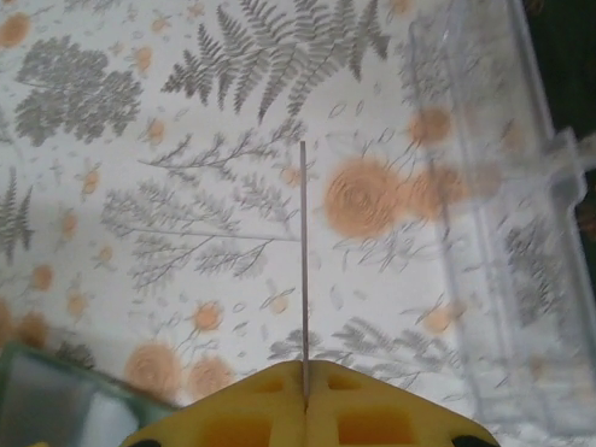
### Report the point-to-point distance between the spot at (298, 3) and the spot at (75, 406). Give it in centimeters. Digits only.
30.5

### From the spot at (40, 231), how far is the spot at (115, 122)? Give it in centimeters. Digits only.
10.0

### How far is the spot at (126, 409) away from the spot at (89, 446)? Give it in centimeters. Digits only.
3.7

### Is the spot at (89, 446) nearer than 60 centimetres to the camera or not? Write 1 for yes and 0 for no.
1

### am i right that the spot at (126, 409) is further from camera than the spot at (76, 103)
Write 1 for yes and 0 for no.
0

